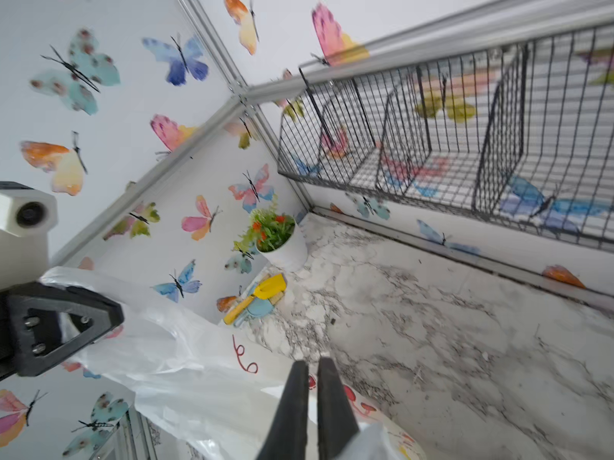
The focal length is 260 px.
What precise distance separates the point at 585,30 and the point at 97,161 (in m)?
0.768

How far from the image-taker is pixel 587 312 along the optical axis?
0.404 metres

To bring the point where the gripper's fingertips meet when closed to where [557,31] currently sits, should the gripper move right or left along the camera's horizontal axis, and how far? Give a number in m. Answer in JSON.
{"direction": "right", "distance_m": 0.224}

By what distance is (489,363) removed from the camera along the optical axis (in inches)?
16.55

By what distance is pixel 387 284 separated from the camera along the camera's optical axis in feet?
1.930

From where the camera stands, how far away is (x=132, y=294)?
20.6 centimetres

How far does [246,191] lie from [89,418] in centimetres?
67.7

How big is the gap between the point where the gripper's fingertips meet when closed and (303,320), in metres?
0.556

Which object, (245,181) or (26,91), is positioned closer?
(26,91)

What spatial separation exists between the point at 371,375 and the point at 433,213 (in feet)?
1.100

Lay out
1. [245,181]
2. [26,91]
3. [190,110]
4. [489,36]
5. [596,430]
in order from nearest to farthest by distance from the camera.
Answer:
[489,36] → [596,430] → [26,91] → [190,110] → [245,181]

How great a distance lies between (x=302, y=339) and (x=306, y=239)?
298 mm

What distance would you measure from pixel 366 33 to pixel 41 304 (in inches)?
18.27

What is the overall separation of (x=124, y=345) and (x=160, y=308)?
0.109 ft

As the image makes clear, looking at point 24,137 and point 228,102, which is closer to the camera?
point 24,137

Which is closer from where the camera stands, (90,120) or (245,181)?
(90,120)

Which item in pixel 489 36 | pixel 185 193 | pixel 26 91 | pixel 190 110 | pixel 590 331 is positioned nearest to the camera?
pixel 489 36

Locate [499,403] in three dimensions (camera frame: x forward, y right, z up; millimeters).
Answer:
(386, 286, -242)

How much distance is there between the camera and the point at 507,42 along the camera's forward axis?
261 mm

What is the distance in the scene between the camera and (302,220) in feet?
2.870

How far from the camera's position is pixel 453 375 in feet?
1.421

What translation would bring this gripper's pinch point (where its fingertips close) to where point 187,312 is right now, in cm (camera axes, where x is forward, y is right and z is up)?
(12.1, -10.1, -1.4)

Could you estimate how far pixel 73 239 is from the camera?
0.530 meters

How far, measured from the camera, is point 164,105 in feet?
1.970

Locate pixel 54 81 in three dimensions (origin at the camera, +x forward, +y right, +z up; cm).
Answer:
(48.5, -48.2, 26.3)

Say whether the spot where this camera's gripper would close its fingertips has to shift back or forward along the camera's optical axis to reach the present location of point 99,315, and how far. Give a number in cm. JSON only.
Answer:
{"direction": "forward", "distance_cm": 9.0}

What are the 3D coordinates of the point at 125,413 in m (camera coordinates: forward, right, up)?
(0.703, -0.499, -0.468)
